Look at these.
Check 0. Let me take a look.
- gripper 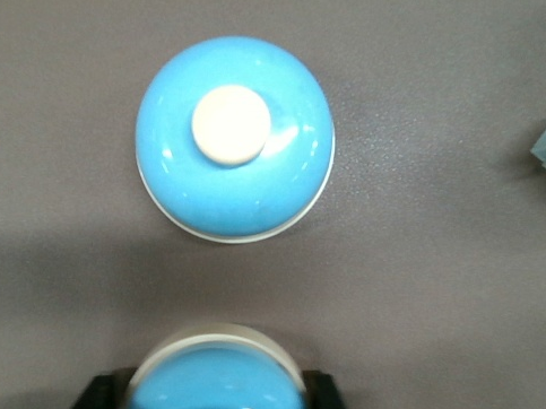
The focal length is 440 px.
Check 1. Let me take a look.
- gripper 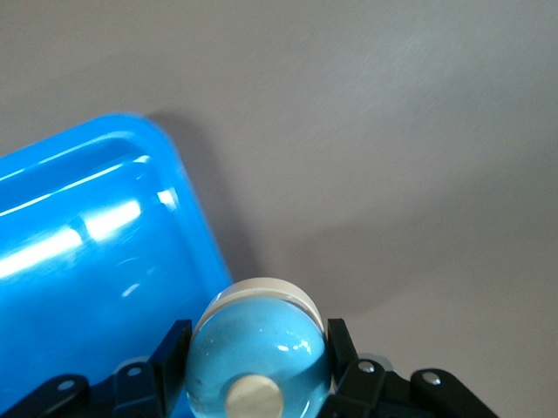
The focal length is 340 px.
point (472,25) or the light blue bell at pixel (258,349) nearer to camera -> The light blue bell at pixel (258,349), I think.
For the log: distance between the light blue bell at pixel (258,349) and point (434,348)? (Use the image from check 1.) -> ~18.1 cm
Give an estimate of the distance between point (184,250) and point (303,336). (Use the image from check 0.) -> About 5.0 cm apart.
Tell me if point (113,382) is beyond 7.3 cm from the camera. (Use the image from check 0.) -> Yes.
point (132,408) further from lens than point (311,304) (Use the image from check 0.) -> No.
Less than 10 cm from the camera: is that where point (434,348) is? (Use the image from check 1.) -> No.
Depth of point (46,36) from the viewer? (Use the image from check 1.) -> Around 22.3 cm.
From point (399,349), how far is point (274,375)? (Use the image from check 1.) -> 16.1 cm
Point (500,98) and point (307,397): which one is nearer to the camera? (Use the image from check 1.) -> Looks like point (307,397).
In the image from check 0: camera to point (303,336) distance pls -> Estimated at 14.8 cm.
